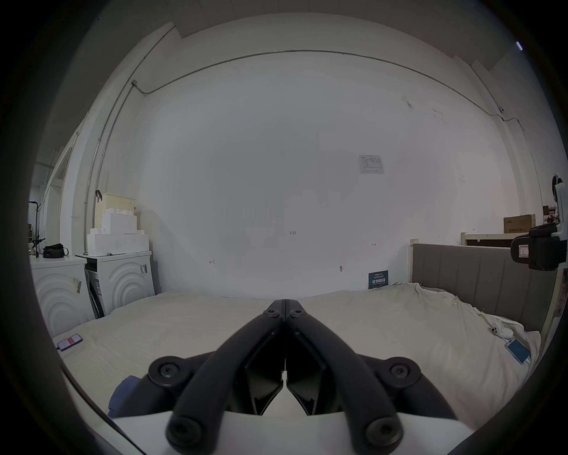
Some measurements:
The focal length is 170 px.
Query: How far into the scene is point (301, 278), counting from the camera (inches)?
Result: The image puts point (301, 278) at a depth of 46.3 inches.
Query: Please tell me the depth of point (345, 145) as seen from the camera. (in inches)
Result: From where the picture was taken, point (345, 145) is about 47.3 inches away.
Query: Please tell me the depth of point (337, 231) as seen from the camera. (in inches)
Result: From the lens, point (337, 231) is about 46.5 inches away.
